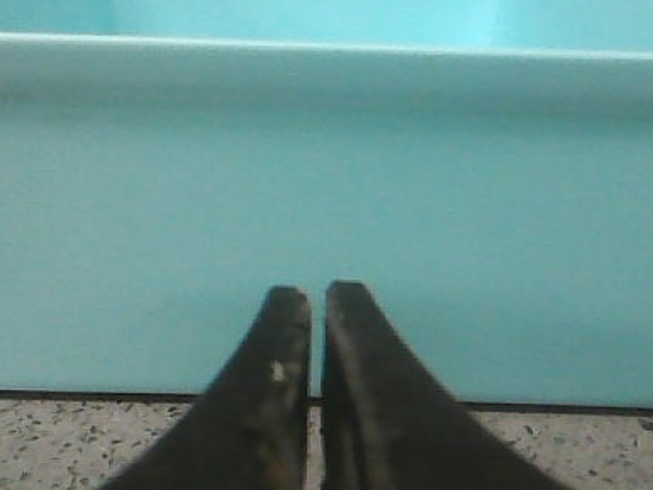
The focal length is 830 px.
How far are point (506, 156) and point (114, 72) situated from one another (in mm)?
87

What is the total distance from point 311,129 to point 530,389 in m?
0.095

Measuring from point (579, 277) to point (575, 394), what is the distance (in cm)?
3.9

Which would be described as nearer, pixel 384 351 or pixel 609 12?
pixel 384 351

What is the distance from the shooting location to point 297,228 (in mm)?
195

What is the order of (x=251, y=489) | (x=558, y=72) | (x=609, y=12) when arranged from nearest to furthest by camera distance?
(x=251, y=489) < (x=558, y=72) < (x=609, y=12)

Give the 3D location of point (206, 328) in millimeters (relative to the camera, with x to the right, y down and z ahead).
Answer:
(-30, 21, 212)

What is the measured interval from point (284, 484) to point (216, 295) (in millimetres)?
142

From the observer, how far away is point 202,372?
0.724 feet

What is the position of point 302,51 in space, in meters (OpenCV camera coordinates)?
(-0.005, -0.040, 0.170)

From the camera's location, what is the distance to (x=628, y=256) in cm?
20.0

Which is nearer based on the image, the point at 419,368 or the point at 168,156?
the point at 419,368

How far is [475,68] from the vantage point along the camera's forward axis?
0.565 feet

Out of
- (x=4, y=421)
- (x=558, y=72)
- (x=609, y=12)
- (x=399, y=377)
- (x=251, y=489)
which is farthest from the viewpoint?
(x=609, y=12)

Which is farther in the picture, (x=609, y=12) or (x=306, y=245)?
(x=609, y=12)

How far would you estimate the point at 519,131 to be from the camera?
0.181m

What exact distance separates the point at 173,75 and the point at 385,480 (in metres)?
0.124

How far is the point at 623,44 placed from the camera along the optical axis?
29.1 centimetres

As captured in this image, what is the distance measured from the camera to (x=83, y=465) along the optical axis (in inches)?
8.24

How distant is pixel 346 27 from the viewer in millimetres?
476

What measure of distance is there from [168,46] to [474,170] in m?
0.072

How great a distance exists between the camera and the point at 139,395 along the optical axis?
0.754ft

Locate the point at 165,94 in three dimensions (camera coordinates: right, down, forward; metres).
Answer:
(-0.034, -0.032, 0.176)
